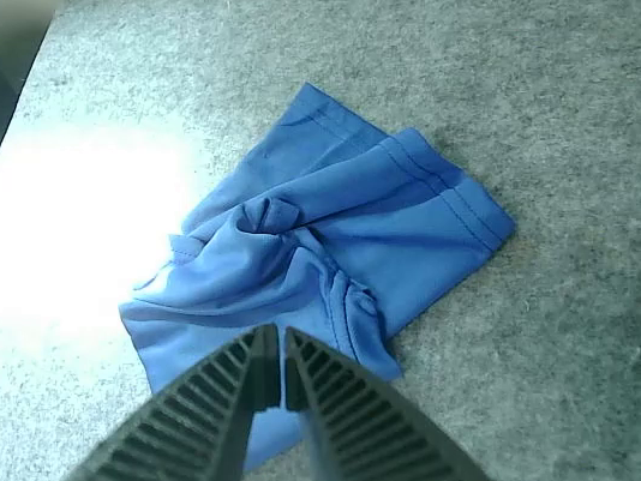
distance camera pixel column 551, row 328
[cm] Number only.

25.6

What's the distance from my viewpoint to pixel column 492, row 211? [cm] Number only.

26.2

how far between pixel column 631, row 310 and pixel column 414, row 14
[cm] Number only.

22.1

What's the camera's distance to pixel column 315, row 270? [cm] Number only.

28.1

At what distance from the camera does pixel column 414, row 14 appear? [cm] Number only.

35.4

Depth reading at pixel column 631, row 310? [cm] Number only.

24.7

